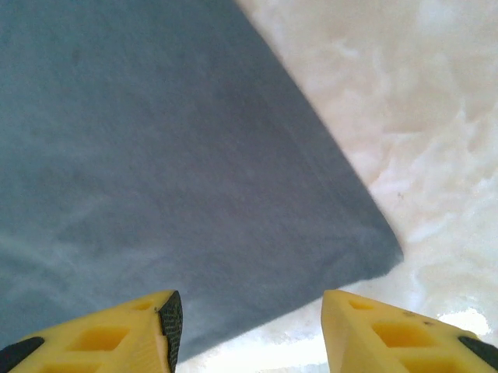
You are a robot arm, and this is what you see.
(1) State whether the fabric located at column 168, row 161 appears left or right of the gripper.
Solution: Left
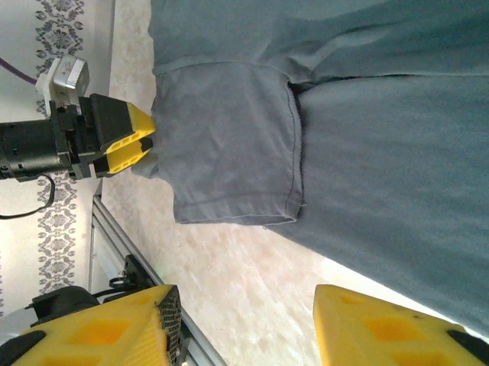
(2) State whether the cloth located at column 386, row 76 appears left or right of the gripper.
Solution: Right
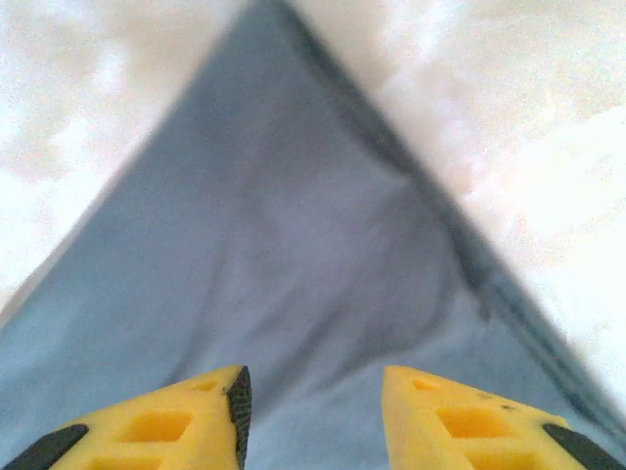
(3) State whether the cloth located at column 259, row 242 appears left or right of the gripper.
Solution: Left
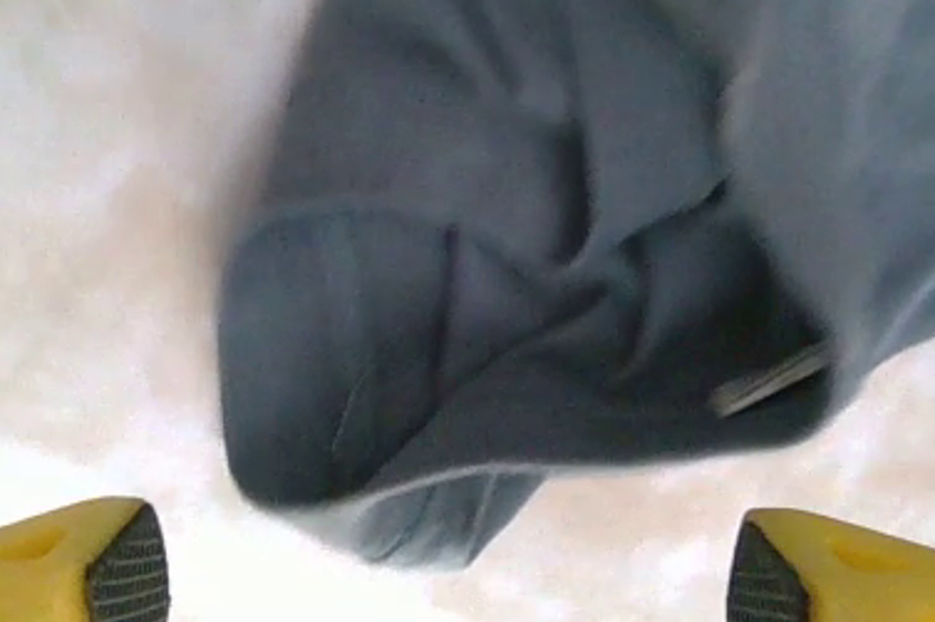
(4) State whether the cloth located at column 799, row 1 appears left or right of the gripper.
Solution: Right
